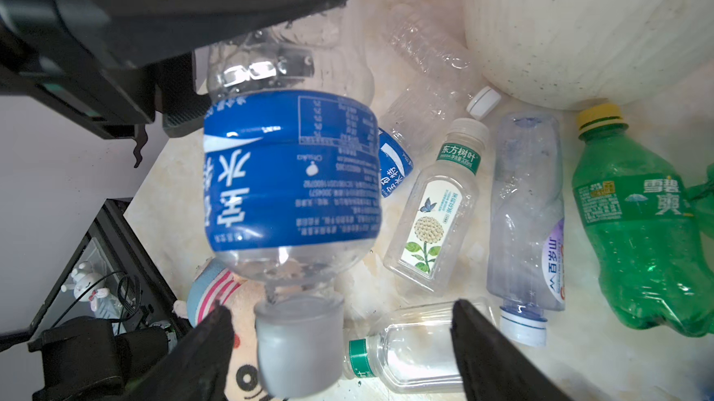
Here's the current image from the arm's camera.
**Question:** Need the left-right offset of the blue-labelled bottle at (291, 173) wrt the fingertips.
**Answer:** left: 1.3 cm

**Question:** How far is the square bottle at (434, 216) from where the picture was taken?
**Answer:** 24.5 cm

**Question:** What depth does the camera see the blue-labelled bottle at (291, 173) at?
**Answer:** 7.8 cm

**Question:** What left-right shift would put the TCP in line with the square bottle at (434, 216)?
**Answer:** right: 8.6 cm

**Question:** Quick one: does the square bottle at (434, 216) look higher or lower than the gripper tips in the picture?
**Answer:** higher

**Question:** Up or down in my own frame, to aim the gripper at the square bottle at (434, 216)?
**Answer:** down

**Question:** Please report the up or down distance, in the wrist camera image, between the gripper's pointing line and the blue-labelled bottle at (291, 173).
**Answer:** up: 4.9 cm

